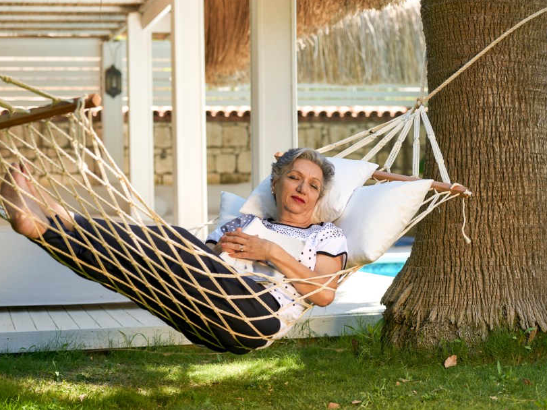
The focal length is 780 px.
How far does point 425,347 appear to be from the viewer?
10.4 feet

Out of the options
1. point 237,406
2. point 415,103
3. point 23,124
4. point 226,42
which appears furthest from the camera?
point 226,42

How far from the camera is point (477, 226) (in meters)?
3.17

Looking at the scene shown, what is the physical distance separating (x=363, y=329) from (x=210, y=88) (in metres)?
4.60

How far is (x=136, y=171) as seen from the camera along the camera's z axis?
6.09 meters

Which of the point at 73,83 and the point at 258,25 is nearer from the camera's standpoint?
the point at 258,25

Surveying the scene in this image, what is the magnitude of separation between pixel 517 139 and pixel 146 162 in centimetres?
353

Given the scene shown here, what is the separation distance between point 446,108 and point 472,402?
1.22 m

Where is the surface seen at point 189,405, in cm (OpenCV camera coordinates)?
(-29, 70, 273)

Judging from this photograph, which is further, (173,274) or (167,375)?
(167,375)

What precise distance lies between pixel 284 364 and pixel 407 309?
22.6 inches

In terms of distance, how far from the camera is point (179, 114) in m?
4.25

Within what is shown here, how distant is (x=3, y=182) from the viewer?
2.13 meters

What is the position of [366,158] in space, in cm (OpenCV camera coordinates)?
(38, -19, 321)

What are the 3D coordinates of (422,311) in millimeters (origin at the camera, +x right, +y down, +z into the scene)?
(609, 437, 3223)

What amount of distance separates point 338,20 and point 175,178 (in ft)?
6.30

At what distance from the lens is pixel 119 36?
7.41 meters

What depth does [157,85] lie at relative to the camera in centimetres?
834

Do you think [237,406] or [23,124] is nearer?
[23,124]

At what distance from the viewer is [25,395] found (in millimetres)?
2733

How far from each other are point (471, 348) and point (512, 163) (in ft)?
2.49

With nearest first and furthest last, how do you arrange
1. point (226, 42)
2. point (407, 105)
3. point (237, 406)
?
point (237, 406) < point (226, 42) < point (407, 105)

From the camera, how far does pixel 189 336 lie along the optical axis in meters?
2.61
